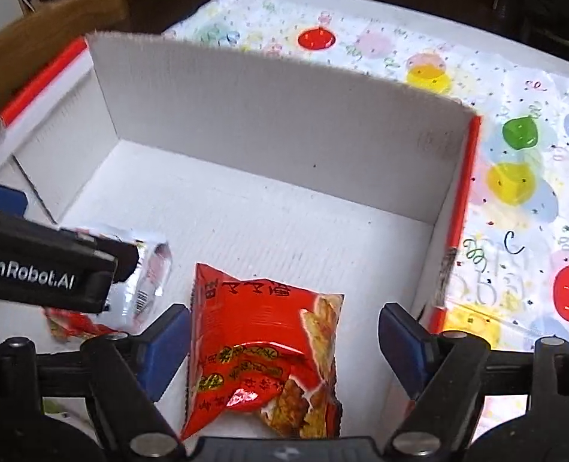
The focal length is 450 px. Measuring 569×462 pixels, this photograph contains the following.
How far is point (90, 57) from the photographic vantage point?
0.949ft

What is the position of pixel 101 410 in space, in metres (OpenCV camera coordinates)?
(-0.030, 0.030, 0.066)

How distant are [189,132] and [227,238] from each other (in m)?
0.087

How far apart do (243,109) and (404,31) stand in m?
0.267

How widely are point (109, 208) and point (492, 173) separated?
11.85 inches

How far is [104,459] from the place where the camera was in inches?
2.06

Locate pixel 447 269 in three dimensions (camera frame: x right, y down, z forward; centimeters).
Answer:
(6.7, 1.6, 17.8)

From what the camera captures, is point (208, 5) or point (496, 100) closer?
point (496, 100)

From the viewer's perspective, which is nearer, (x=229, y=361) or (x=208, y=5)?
(x=229, y=361)

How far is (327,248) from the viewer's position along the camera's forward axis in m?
0.299

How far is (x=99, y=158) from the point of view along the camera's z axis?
345 millimetres

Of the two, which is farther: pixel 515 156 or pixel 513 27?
pixel 513 27

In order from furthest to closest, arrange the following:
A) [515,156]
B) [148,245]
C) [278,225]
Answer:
1. [515,156]
2. [278,225]
3. [148,245]

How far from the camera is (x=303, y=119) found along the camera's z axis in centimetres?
27.6

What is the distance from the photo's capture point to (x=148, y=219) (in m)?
0.317

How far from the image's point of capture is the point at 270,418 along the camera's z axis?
0.200 m

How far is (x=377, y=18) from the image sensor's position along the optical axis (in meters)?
0.466

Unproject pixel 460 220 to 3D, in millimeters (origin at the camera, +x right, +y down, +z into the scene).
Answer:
(76, -4, 184)

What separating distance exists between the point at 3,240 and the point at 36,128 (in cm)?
19.9

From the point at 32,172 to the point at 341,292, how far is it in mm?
224

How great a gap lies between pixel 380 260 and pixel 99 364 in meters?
0.234

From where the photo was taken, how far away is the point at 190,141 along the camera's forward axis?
1.095 ft

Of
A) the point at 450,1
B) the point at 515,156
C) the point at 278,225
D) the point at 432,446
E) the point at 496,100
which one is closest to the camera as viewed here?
the point at 432,446
